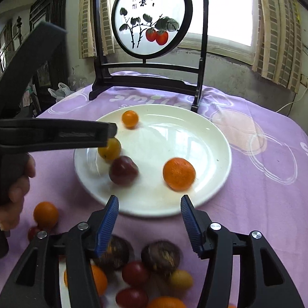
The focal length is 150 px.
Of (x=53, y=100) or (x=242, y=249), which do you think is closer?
(x=242, y=249)

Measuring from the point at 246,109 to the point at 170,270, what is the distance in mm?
443

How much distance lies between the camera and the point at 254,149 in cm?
25.5

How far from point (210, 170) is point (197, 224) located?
0.148 meters

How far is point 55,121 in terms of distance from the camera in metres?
0.075

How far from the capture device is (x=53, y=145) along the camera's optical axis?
0.079m

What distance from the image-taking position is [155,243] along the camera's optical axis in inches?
5.03

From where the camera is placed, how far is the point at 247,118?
33.0 centimetres

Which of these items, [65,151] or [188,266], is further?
[65,151]

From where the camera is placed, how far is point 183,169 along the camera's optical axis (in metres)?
0.176

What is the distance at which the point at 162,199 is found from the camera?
182 millimetres

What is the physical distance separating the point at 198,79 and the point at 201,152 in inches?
8.74

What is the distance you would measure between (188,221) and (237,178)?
0.166 meters

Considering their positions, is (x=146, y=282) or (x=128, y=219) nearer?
(x=146, y=282)

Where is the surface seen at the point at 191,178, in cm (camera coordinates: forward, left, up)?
(17.5, -4.7, -3.0)

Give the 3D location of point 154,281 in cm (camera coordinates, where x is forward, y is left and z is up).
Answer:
(11.3, -0.1, -13.7)

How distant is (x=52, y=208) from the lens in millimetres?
148

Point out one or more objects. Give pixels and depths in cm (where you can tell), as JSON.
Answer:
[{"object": "small orange fruit", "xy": [129, 118], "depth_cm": 27.6}, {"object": "orange mandarin", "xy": [179, 174], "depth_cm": 17.4}, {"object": "yellow fruit", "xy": [110, 149]}, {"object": "dark red plum", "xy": [124, 170], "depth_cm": 18.0}, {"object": "white plate", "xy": [208, 132], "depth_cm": 26.3}]
